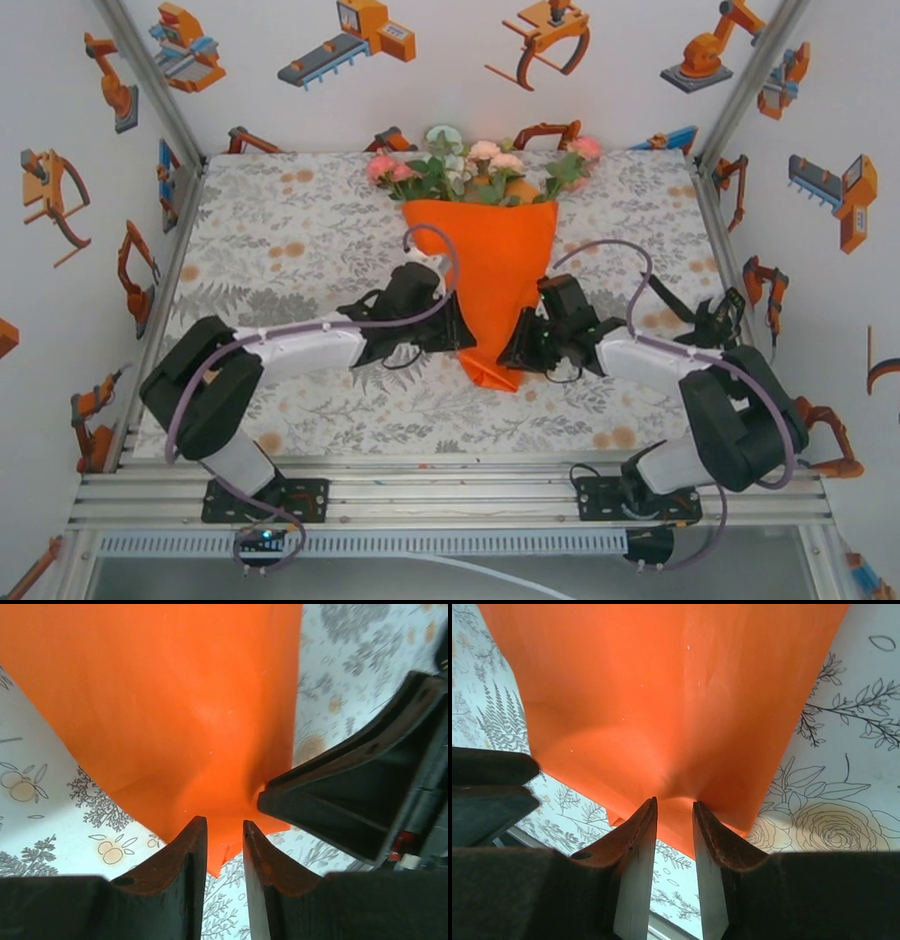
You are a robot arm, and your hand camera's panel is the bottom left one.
Query: Which direction and how far sideways to align the fingertips with the orange paper @ (176,698) (inches)?
Result: Probably 1 inch left.
Query: From where this photo was taken, how far away is the orange paper @ (176,698) (inches)?
Result: I'd estimate 7 inches.
